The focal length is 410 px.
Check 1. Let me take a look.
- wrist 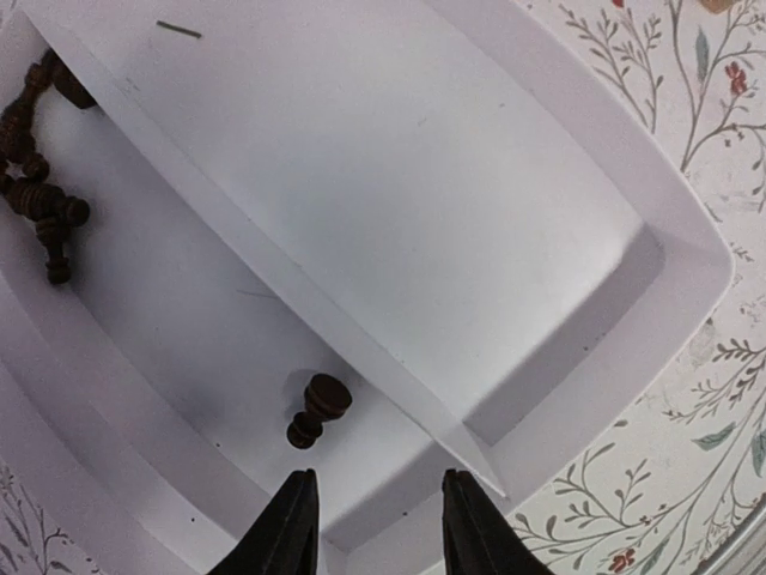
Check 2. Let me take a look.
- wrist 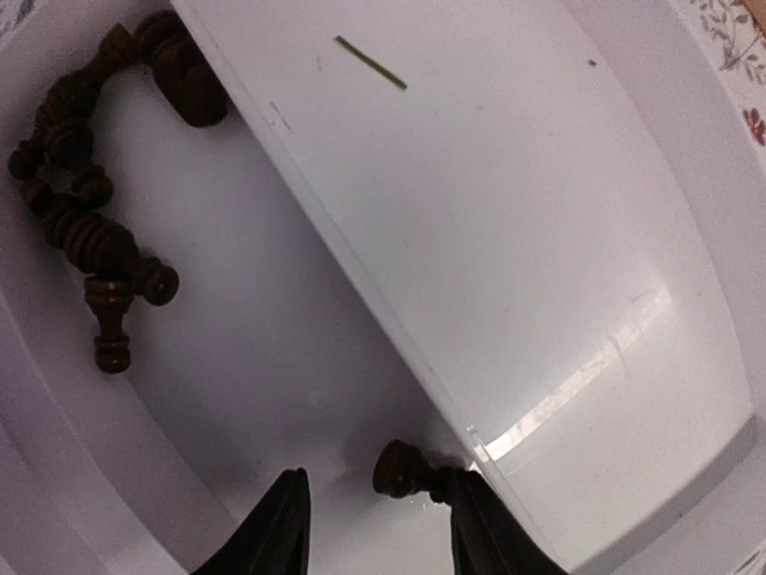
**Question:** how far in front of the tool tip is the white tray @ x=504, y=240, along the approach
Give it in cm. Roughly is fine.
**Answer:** 4

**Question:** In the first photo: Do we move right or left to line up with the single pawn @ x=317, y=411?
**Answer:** left

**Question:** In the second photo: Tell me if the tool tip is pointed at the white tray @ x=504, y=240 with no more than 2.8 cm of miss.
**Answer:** no

